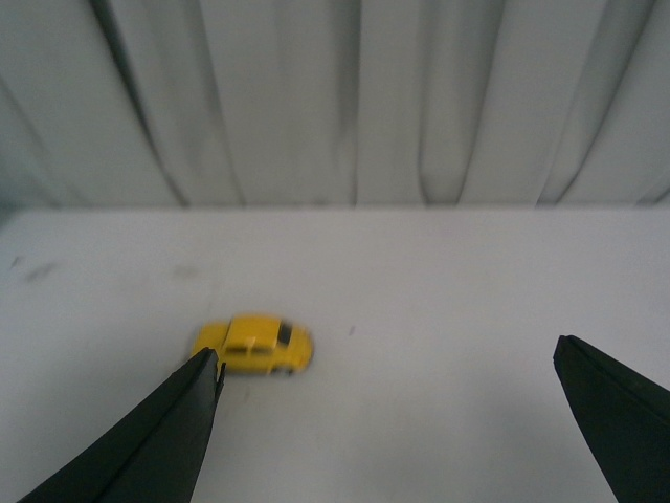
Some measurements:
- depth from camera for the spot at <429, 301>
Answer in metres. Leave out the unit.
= 0.430
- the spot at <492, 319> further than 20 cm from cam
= yes
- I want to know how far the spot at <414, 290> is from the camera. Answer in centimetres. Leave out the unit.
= 44.1
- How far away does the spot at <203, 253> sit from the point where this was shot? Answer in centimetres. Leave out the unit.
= 50.7
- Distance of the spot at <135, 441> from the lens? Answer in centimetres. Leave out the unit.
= 6.9
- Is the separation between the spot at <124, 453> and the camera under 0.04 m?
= no
